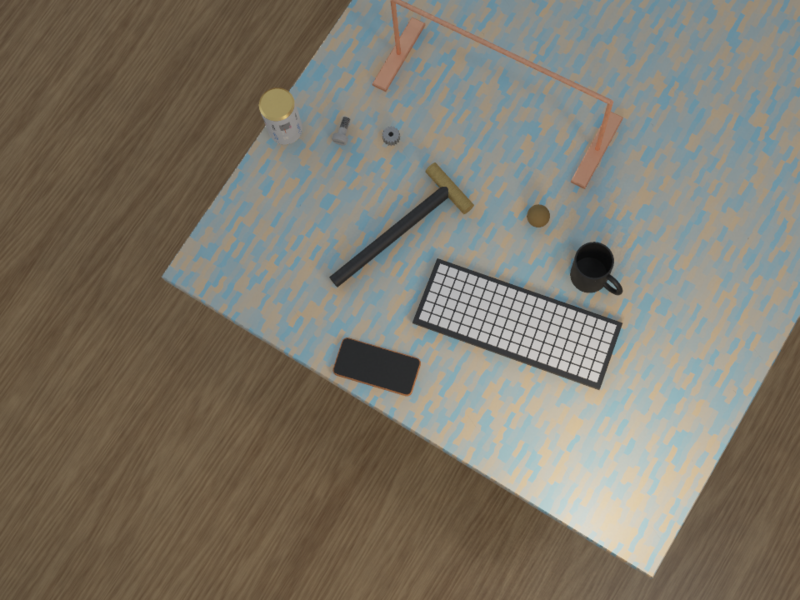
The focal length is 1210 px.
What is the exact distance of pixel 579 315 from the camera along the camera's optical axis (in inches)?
86.09

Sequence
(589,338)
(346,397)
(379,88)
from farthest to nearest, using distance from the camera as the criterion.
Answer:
(346,397), (379,88), (589,338)

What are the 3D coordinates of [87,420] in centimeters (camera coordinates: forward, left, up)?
(303.0, 78.3, -30.2)

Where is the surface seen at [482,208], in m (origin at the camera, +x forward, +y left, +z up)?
(2.266, -0.156, 0.171)

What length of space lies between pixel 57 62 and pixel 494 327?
67.21 inches

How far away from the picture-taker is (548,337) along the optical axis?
2.18 m

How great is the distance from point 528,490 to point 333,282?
0.52m

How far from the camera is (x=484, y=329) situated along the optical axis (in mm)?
2189

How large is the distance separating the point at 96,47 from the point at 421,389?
1645mm

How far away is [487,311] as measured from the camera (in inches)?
86.63

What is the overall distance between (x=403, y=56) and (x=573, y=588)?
4.376ft

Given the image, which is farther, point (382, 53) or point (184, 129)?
point (184, 129)

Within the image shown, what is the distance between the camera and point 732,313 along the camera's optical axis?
86.25 inches

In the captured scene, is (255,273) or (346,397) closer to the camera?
(255,273)

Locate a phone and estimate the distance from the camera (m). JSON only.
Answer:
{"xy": [377, 367], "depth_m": 2.190}

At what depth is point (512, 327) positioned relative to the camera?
86.10 inches

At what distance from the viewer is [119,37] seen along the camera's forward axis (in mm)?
3299

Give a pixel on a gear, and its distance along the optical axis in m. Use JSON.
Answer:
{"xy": [391, 132], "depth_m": 2.300}

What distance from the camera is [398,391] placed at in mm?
2177
